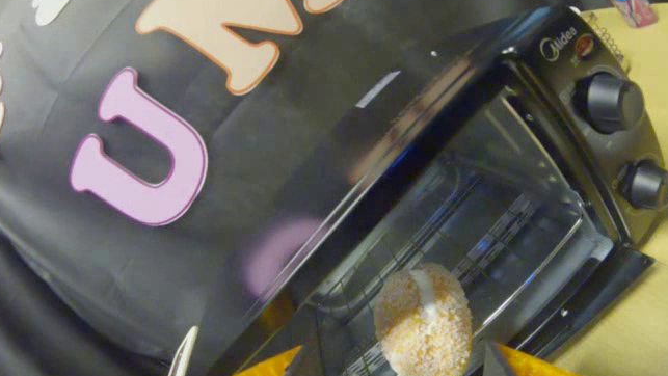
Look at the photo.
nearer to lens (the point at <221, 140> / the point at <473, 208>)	The point at <473, 208>.
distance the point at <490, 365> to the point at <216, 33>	67 cm.
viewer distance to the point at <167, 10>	52 cm.
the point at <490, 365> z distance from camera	11 cm.
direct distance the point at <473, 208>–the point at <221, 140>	48 cm.
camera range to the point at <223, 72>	58 cm.
